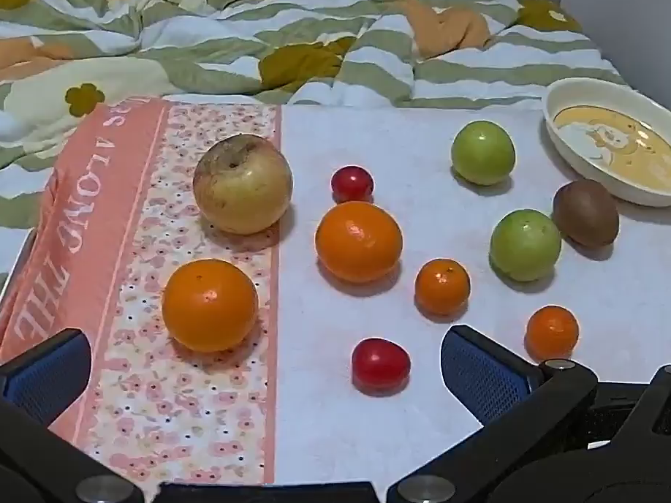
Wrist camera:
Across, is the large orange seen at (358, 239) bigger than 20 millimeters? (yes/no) Yes
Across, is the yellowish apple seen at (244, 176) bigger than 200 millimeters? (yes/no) No
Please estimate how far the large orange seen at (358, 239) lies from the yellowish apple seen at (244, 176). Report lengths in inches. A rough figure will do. About 3 inches
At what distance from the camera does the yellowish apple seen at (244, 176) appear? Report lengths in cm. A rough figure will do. About 37 centimeters
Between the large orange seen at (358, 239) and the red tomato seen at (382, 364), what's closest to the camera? The red tomato
